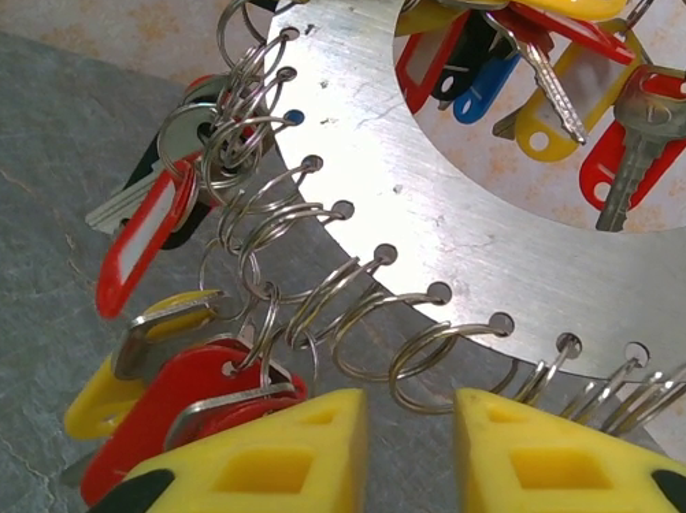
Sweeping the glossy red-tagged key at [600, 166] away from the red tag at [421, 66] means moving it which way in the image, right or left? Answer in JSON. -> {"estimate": "right"}
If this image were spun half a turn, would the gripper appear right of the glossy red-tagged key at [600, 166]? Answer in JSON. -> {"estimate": "yes"}
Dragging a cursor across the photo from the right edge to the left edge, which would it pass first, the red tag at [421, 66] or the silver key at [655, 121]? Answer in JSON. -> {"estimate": "the silver key"}
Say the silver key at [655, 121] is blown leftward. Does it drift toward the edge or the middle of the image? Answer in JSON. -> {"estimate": "the middle"}
